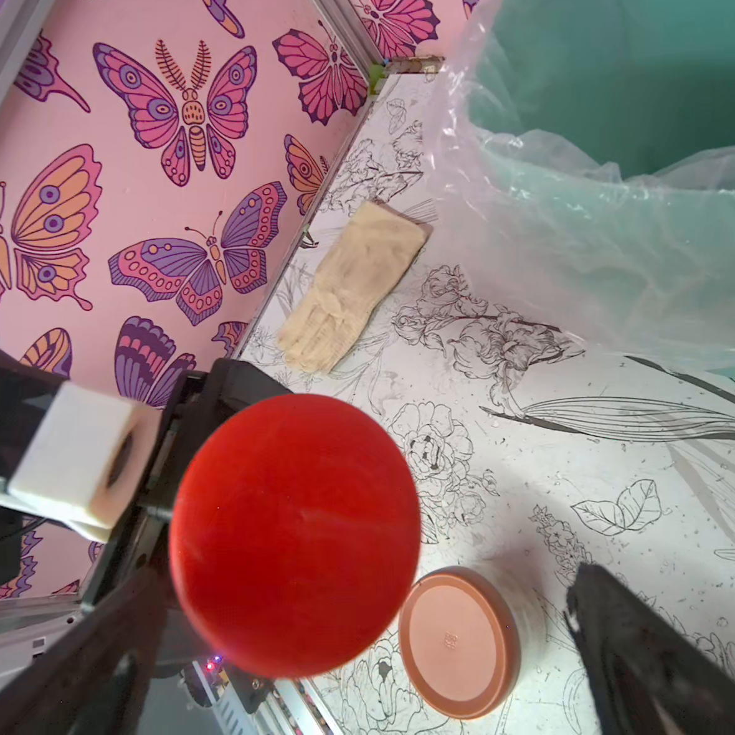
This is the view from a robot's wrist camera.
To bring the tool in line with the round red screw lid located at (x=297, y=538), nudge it left.
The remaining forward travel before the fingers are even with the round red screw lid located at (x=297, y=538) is 0.008 meters.
